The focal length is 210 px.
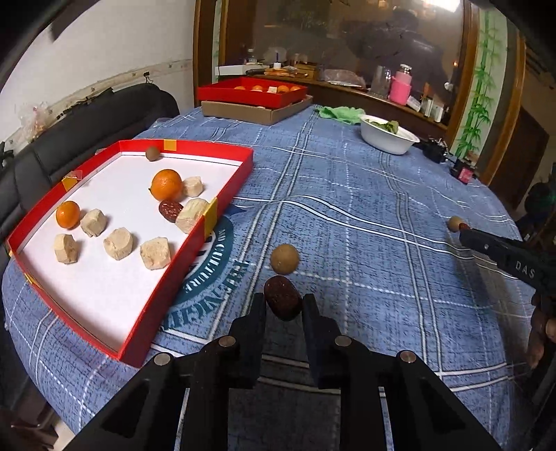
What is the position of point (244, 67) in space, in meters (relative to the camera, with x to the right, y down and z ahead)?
(-0.177, -0.905, 0.788)

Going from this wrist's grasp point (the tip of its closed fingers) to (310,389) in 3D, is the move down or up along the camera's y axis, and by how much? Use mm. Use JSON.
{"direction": "down", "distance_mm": 51}

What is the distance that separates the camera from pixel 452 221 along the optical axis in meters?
0.22

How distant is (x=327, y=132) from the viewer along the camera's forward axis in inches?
16.32

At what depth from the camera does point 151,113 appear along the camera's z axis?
897 mm

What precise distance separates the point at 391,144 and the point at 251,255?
15.03 inches

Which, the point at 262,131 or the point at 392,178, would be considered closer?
the point at 392,178

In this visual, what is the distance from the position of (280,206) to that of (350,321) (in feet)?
0.41

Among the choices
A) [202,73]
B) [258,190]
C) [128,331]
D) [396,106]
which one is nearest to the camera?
[128,331]

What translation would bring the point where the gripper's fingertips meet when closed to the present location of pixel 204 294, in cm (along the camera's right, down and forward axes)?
(-5.4, 0.0, 1.5)

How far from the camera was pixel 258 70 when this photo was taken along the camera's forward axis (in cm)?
80.3

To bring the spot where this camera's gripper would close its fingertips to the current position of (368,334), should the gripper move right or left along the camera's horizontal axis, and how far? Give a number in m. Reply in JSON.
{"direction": "right", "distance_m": 0.064}

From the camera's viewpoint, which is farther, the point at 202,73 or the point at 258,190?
the point at 202,73

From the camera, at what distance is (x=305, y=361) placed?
4.68 inches

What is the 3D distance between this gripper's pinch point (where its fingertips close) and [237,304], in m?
0.03

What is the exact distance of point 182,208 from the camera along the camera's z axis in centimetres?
18.3

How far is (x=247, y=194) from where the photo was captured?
23.0 cm

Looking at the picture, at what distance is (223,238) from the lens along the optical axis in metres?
0.18

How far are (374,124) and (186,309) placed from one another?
0.47m

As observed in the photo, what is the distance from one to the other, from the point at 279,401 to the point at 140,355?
0.09 metres

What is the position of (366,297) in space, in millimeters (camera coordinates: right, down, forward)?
(68, 40, 154)

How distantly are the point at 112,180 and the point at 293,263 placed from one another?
0.28 m

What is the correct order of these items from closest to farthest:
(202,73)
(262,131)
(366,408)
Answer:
(366,408) < (262,131) < (202,73)

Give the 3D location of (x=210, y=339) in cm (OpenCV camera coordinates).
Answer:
(-4.5, 6.0, 12.3)

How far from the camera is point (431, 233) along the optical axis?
8.59 inches

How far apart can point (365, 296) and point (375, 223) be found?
0.10 m
